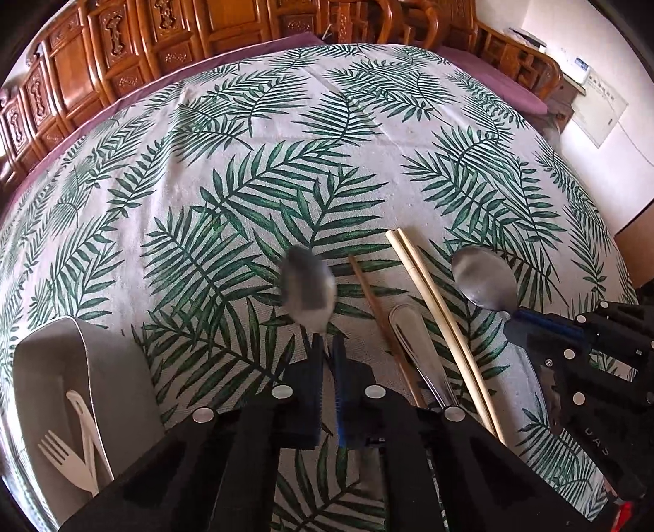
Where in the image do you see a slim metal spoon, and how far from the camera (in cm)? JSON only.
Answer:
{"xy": [308, 289], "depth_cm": 13.9}

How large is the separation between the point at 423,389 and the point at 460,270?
0.08 meters

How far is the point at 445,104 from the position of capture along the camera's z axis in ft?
0.81

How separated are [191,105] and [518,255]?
1.260ft

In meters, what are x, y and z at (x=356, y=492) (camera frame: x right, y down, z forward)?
(0.015, 0.117, 0.093)

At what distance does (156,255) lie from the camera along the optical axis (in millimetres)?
150

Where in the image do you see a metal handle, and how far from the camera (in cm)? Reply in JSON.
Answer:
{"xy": [419, 349], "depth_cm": 12.6}

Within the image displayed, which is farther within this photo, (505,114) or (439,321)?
(505,114)

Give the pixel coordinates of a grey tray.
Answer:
(46,370)

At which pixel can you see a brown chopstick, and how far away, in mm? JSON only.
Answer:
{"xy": [379, 311], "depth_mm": 136}

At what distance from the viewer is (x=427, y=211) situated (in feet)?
0.55

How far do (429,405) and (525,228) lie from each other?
16.6cm

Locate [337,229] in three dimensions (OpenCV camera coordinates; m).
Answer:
(0.007, -0.023, 0.159)

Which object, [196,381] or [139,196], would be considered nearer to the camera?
[196,381]

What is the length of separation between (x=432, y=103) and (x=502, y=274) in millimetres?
228

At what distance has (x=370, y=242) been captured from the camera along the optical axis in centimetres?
15.5

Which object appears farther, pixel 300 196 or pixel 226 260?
pixel 300 196

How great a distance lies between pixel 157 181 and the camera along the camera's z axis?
183 mm

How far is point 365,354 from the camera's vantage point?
0.13m

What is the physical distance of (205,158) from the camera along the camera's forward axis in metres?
0.19

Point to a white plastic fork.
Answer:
[66, 458]

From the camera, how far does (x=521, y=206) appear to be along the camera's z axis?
0.18 metres
